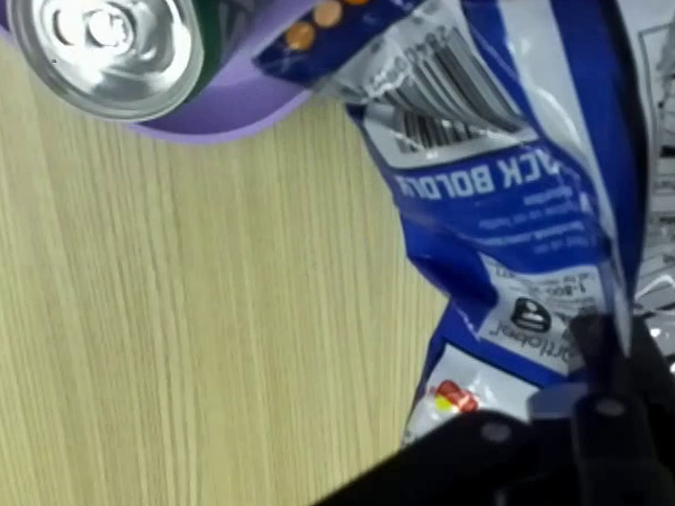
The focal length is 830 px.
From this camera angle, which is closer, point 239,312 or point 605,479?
point 605,479

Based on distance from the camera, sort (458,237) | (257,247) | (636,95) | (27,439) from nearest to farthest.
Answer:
(636,95)
(458,237)
(257,247)
(27,439)

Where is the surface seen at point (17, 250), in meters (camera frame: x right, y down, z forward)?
(-0.146, -0.001, 0.408)

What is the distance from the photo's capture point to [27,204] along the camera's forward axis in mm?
397

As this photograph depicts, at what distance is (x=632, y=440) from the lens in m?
0.113

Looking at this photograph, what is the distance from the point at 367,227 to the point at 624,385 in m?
0.250

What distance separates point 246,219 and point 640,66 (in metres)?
0.265

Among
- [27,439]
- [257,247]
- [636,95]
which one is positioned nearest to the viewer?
[636,95]

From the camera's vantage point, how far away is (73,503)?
1.563 ft

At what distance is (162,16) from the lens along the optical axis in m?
0.240

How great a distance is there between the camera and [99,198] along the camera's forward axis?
391 mm

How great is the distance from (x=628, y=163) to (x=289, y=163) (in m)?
0.241

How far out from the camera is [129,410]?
17.42 inches

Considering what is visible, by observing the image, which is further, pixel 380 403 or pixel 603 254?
pixel 380 403

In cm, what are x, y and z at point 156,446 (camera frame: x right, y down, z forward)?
(-9.4, 10.3, 45.1)

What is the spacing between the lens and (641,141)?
0.140 metres

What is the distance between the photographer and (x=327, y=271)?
390mm

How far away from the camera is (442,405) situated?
17.6 cm

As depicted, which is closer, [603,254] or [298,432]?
[603,254]

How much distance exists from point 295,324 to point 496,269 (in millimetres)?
253

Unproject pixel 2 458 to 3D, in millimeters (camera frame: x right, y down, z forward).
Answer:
(-176, 111, 468)

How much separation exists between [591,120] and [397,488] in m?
0.072
